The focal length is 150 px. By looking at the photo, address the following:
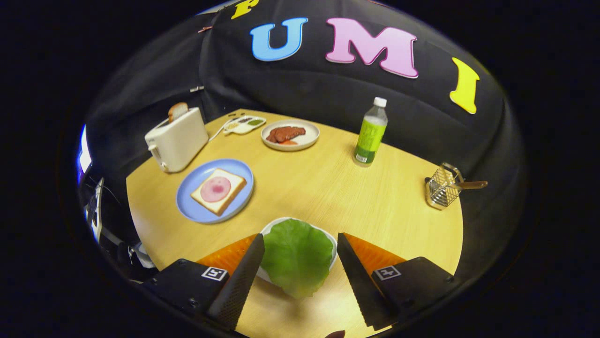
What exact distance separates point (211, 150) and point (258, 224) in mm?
372

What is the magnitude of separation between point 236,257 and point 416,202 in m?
0.398

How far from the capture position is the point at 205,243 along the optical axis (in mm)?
227

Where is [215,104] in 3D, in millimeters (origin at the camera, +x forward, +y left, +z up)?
(901, 671, 611)

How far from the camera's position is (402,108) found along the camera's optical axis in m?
0.452

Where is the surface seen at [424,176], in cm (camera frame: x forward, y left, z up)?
(38.1, -38.1, -0.6)

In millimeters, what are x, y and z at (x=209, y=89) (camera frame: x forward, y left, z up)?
(795, 704, 724)

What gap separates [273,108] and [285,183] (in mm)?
587

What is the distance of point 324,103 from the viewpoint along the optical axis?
1.971ft

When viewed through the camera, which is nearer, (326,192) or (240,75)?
(326,192)

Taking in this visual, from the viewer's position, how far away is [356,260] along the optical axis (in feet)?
0.294

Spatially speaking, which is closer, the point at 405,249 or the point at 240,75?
the point at 405,249

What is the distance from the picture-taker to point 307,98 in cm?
61.6

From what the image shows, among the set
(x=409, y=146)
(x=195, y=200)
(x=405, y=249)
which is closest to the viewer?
(x=405, y=249)

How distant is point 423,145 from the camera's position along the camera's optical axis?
506 mm

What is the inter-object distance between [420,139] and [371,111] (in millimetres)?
371

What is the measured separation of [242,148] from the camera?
0.478 metres

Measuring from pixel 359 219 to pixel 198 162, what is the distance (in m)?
0.499

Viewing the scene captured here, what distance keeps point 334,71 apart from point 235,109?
0.728 meters

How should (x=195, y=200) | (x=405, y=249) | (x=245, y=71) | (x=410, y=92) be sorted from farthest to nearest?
(x=245, y=71)
(x=410, y=92)
(x=195, y=200)
(x=405, y=249)

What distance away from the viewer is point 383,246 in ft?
0.753

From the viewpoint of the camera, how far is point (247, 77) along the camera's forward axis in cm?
65.3

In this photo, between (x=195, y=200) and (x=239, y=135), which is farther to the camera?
(x=239, y=135)
